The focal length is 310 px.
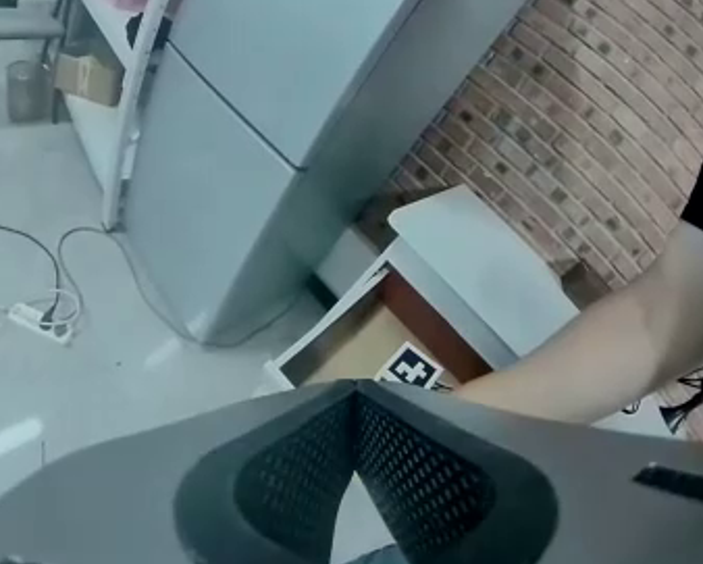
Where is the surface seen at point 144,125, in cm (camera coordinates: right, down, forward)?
(-56.9, -40.3, 68.5)

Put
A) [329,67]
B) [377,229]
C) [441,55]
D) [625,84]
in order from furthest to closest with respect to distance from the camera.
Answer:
[377,229], [625,84], [441,55], [329,67]

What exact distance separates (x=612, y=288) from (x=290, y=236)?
97.6cm

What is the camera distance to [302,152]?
48.4cm

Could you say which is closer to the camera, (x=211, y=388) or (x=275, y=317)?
(x=211, y=388)

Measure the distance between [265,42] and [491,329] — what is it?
1.967 feet

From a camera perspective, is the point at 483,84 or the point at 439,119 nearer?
the point at 483,84

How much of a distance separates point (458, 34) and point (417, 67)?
0.456 ft

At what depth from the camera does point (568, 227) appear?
835 millimetres

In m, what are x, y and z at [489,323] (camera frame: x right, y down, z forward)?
(0.204, 0.066, 0.449)

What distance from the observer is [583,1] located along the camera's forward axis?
21.41 inches

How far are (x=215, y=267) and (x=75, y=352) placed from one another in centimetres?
48.8

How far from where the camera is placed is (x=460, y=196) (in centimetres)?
82.0

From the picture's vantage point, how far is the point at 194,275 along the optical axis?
78.5 centimetres

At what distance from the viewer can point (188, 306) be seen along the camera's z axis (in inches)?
34.19

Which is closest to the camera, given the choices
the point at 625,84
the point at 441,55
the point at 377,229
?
the point at 441,55

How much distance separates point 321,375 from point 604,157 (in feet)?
3.101

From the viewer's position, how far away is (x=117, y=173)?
2.585 feet

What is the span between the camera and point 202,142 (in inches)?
23.04

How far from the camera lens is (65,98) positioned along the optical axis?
3.004 feet

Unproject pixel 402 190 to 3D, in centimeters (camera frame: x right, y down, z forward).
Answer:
(18.2, -31.9, 105.9)

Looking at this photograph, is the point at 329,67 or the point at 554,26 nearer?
the point at 329,67

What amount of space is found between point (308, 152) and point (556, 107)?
765 millimetres
